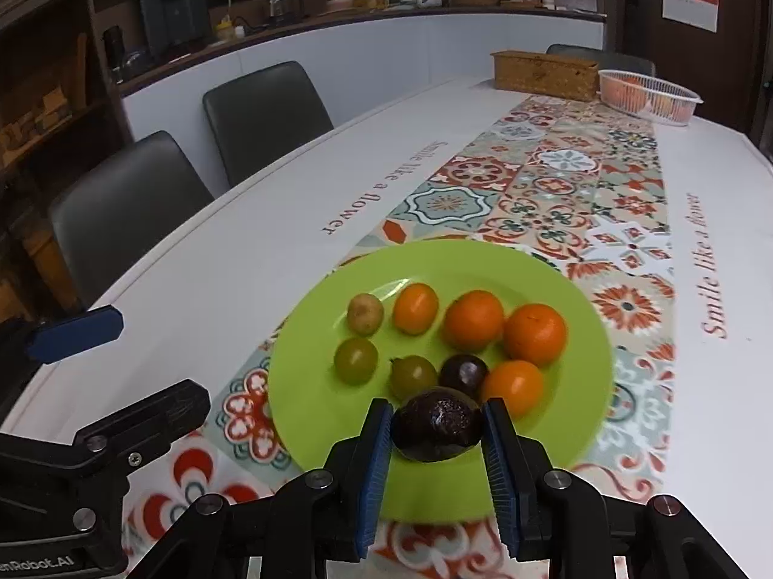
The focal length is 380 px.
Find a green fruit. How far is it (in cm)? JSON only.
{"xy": [355, 359], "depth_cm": 21.8}
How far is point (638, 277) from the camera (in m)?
0.289
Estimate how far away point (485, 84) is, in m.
0.872
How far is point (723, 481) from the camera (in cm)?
15.9
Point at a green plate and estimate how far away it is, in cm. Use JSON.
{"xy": [318, 411], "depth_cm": 20.7}
